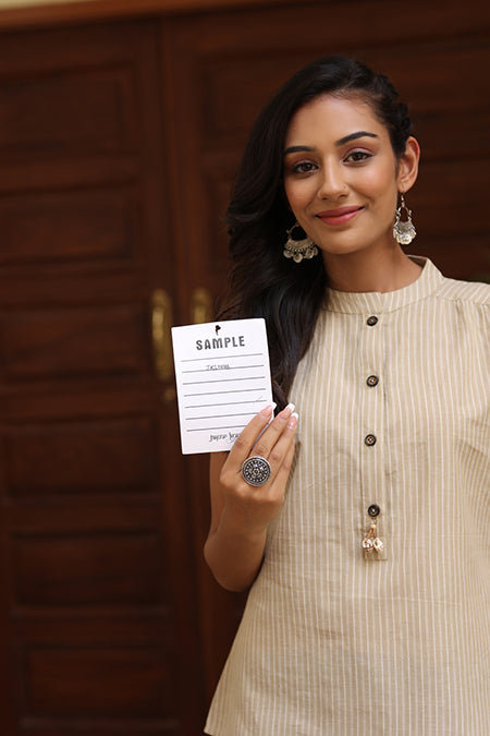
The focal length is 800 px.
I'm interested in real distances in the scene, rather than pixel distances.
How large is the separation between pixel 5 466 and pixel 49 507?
20cm

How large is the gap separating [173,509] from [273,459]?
57.6 inches

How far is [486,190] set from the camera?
2.32m

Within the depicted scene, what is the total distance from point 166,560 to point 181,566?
0.17ft

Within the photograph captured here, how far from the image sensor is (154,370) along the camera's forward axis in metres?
2.50

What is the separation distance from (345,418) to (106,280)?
4.76 feet

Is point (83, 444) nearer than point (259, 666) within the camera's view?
No

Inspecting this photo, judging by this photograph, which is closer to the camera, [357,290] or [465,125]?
[357,290]

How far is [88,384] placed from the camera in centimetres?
253

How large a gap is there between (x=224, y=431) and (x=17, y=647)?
1.88 m

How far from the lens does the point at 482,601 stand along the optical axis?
1.22m

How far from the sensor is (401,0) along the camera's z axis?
7.47ft

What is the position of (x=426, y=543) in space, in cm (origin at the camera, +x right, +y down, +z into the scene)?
(27, 26, 117)

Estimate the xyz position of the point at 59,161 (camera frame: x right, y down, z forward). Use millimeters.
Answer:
(-574, -636, 2469)

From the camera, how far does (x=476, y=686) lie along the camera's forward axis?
1.18 m

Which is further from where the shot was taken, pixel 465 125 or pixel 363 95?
pixel 465 125

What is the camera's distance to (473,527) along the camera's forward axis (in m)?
1.21

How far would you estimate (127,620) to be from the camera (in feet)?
8.47

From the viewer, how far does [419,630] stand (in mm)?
1166

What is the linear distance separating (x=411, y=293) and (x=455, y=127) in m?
1.22

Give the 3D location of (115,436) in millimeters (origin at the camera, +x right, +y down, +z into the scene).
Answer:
(-411, 218, 2541)
